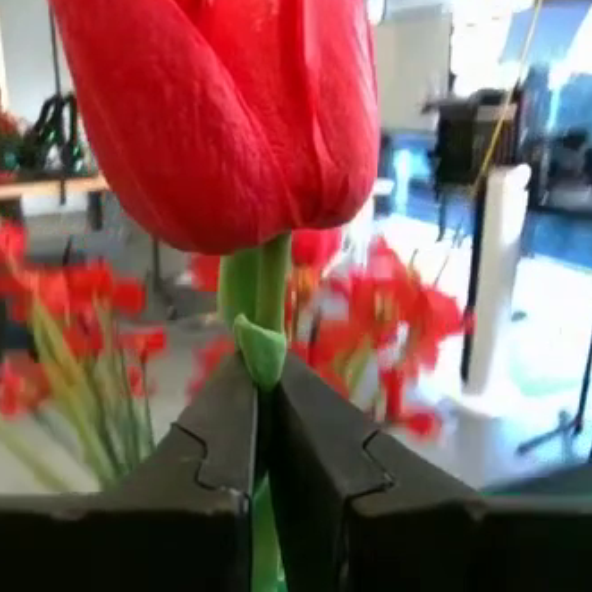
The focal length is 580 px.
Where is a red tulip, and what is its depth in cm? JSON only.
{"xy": [224, 83], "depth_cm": 8.6}
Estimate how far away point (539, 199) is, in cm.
221.1
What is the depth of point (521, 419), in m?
2.29
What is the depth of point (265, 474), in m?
0.09
